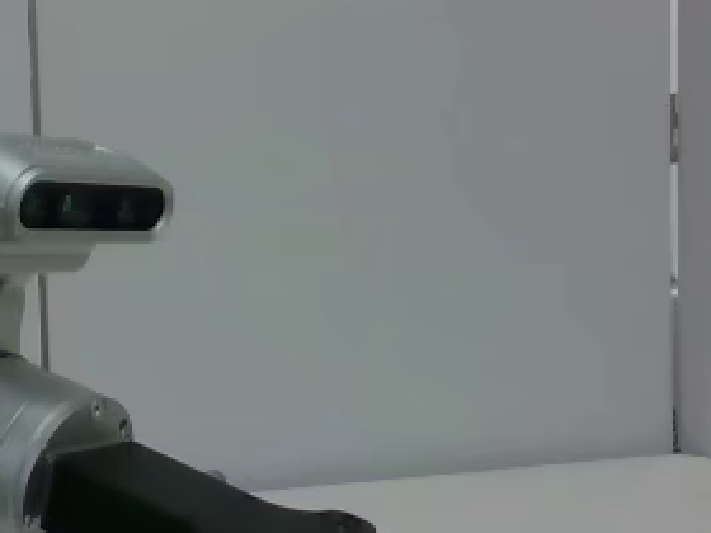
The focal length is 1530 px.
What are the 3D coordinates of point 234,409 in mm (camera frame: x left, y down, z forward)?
(71, 85, 905)

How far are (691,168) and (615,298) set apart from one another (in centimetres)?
9.2

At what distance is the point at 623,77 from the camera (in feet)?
3.166

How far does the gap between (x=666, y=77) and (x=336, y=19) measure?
22.0cm

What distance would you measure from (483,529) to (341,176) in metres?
0.222

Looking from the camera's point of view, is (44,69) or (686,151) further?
(686,151)

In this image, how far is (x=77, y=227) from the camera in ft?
1.684

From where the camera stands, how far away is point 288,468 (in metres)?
0.921

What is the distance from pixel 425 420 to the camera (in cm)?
94.9

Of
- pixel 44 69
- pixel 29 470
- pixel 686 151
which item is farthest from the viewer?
pixel 686 151

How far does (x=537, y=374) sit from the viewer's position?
97.2cm

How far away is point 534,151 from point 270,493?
0.862 ft

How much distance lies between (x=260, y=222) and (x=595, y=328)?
23.1 cm

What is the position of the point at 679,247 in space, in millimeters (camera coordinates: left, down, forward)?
(-202, -12, 993)

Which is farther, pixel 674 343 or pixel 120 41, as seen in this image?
pixel 674 343

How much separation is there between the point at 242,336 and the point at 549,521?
0.665ft

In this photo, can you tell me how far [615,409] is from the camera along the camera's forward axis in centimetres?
99.4

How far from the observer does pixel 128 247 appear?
34.24 inches

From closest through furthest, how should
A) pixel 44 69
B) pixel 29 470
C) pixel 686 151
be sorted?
pixel 29 470 → pixel 44 69 → pixel 686 151

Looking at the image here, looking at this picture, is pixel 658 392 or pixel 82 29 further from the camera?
pixel 658 392

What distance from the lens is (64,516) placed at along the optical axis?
0.493 m

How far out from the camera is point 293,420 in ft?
3.014

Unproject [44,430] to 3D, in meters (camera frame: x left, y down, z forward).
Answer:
(0.102, 0.054, 0.500)
